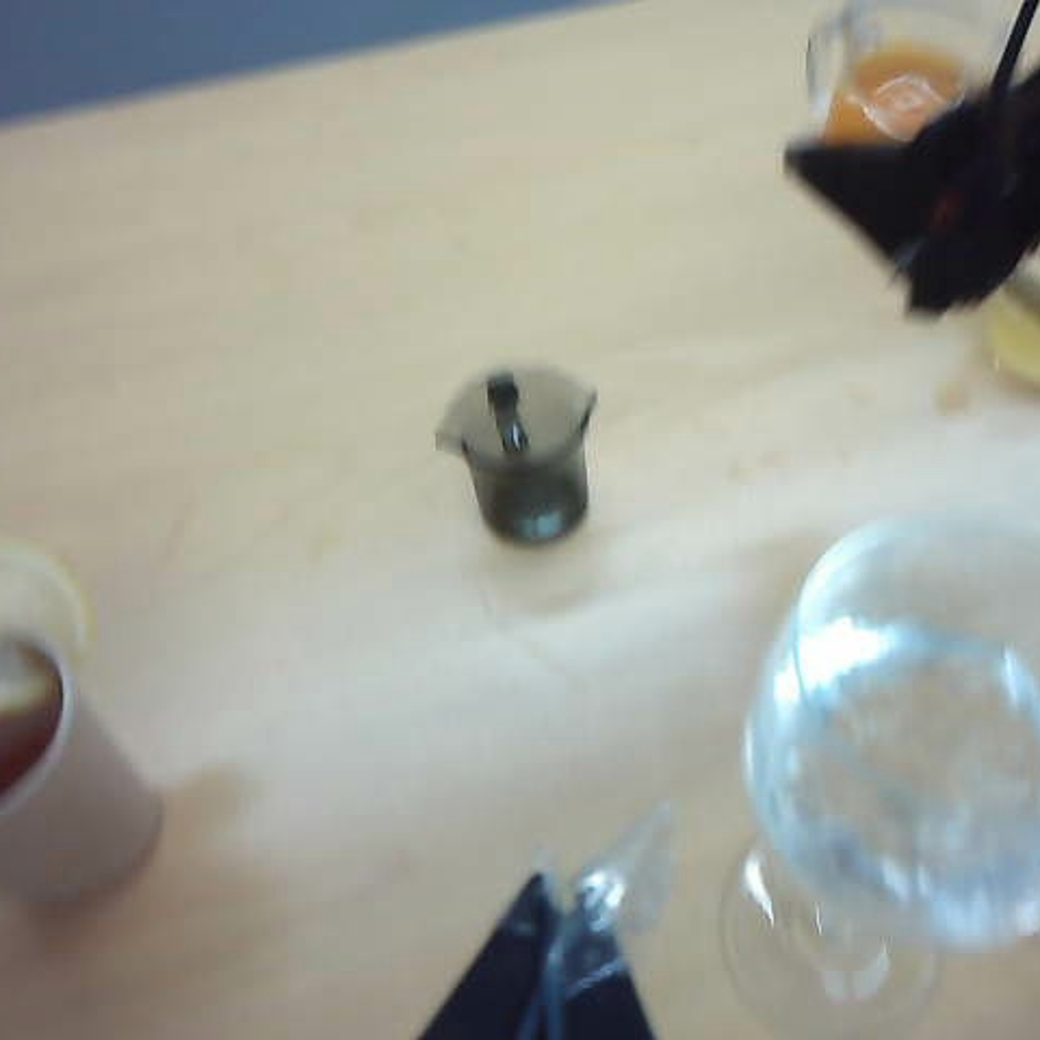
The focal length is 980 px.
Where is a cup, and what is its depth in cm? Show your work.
Pixel: (63, 828)
Edge pixels: (51, 902), (52, 562)
Apparent size = √((52 - 51)² + (902 - 562)²) = 340 px
Physical size ≈ 11.4 cm
Depth = focal length · physical size / apparent size = 980 · 11.4 / 340 = 32.9 cm
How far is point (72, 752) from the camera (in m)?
0.298
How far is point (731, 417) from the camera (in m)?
0.490
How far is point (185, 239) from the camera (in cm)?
58.1
